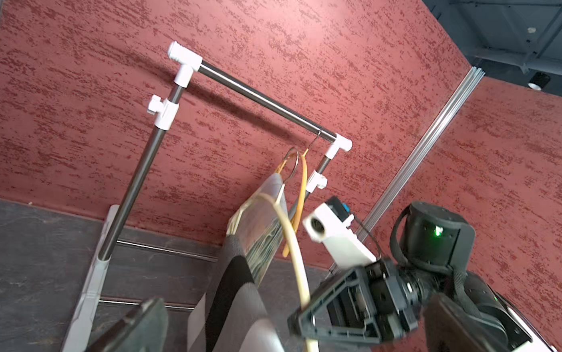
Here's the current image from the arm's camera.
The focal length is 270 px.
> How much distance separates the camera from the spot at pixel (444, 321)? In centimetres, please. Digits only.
8.5
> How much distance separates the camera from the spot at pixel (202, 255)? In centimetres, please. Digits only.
84.7
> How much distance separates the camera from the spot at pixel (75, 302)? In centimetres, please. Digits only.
57.4
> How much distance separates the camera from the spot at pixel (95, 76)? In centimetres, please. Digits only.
60.9
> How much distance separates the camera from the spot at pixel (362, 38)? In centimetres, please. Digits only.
74.9
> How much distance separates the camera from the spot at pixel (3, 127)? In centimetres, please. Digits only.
61.1
